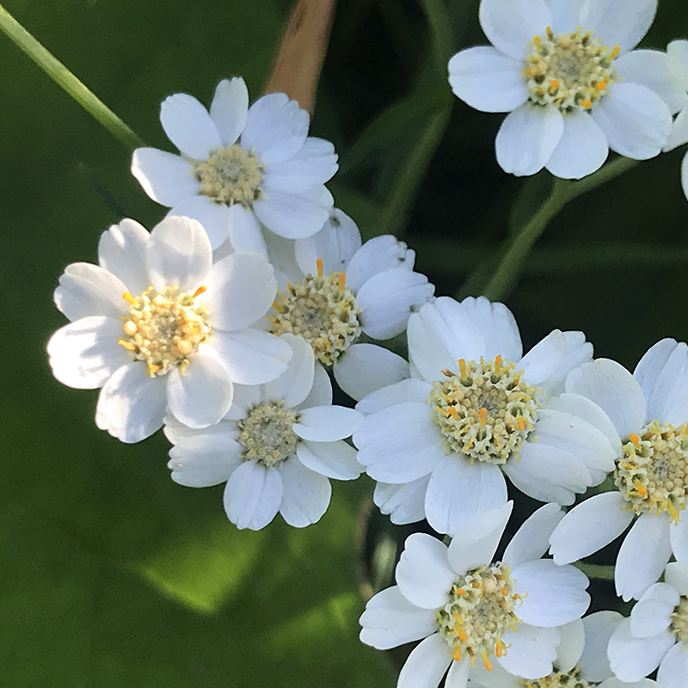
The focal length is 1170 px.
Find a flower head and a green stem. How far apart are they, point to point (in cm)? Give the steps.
Flower head: at (164, 328), depth ≈ 6.8 cm
Green stem: at (538, 227), depth ≈ 7.5 cm
Gap across the image ≈ 2.3 cm
Depth gap = 7.5 - 6.8 = 0.7 cm
Distance = √(gap across the image² + depth gap²) = √(2.3² + 0.7²) = 2.4 cm
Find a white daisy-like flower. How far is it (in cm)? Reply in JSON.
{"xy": [478, 419], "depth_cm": 6.9}
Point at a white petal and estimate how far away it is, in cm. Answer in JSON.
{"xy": [132, 404], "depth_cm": 6.8}
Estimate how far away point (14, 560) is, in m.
0.084
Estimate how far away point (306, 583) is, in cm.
8.3
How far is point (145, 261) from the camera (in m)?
0.067
